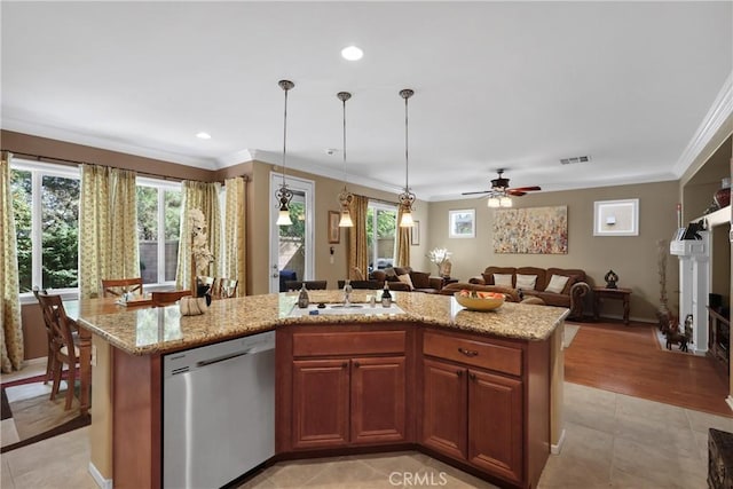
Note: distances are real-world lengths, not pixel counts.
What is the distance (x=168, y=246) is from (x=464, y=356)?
15.4 ft

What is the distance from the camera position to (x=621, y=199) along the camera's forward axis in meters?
6.93

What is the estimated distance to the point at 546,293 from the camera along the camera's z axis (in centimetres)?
676

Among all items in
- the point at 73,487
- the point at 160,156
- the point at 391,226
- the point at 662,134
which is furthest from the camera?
the point at 391,226

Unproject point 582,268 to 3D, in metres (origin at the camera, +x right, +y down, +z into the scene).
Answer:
(4.39, 0.49, 7.29)

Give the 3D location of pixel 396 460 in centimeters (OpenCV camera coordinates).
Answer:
(20, 139, 231)

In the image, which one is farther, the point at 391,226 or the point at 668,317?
the point at 391,226

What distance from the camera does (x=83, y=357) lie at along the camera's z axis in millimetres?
2930

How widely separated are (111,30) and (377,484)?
10.4 feet

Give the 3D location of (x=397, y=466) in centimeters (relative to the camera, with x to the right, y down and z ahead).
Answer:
(20, 140, 225)

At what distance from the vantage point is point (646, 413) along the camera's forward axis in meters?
2.98

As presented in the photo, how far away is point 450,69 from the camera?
2.67 m

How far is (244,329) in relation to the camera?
6.54 ft

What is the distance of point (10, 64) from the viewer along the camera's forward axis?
8.53 ft

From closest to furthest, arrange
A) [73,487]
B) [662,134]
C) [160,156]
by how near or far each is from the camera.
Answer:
[73,487] < [662,134] < [160,156]

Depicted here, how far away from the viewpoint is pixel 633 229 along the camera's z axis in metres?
6.82

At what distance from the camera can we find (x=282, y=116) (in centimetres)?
362

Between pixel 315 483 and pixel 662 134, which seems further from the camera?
pixel 662 134

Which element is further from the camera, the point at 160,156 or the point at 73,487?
the point at 160,156

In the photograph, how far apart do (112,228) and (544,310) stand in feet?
15.7

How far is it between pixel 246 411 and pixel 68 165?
3.95 metres

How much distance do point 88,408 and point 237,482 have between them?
1.82m

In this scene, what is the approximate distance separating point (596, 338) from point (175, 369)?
228 inches
